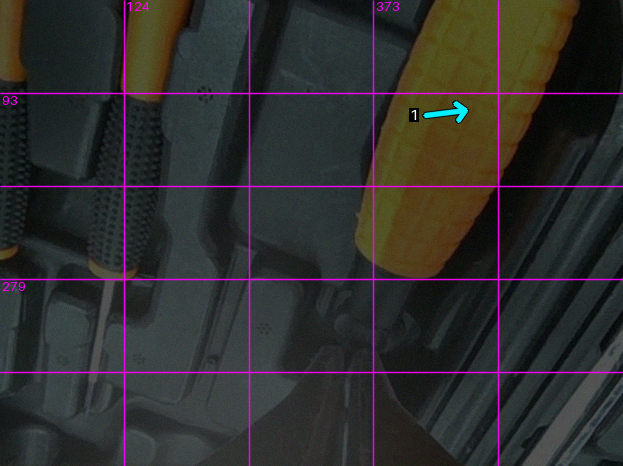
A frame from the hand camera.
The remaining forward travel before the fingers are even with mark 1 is 0.9 centimeters.
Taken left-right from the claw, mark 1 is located 2.2 centimeters to the right.
